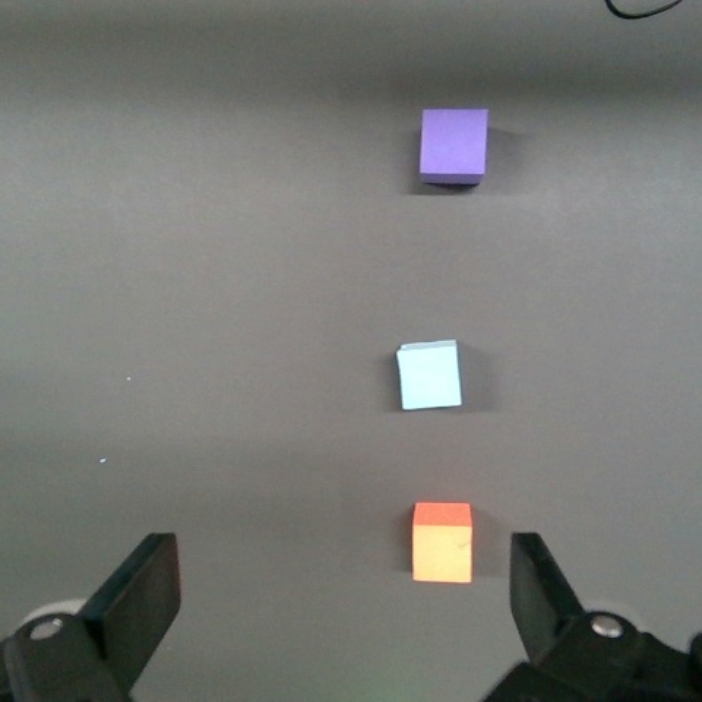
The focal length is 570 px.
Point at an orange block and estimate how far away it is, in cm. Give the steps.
Pixel: (440, 522)
Endpoints: (442, 503), (442, 581)
Size in pixels = 581 − 503 = 78 px
Physical size ≈ 8.1 cm
Depth = focal length × physical size / size in pixels = 570 × 8.1 / 78 = 59.2 cm
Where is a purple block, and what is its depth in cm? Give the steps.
Pixel: (452, 157)
Endpoints: (422, 145), (485, 147)
Size in pixels = √((485 − 422)² + (147 − 145)²) = 63 px
Physical size ≈ 6.0 cm
Depth = focal length × physical size / size in pixels = 570 × 6.0 / 63 = 54.3 cm
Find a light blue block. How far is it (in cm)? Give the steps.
Pixel: (430, 376)
Endpoints: (426, 343), (432, 407)
Size in pixels = √((432 − 426)² + (407 − 343)²) = 64 px
Physical size ≈ 6.9 cm
Depth = focal length × physical size / size in pixels = 570 × 6.9 / 64 = 61.5 cm
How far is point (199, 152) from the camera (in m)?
0.63
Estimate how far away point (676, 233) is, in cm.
57.9
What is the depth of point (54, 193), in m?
0.66
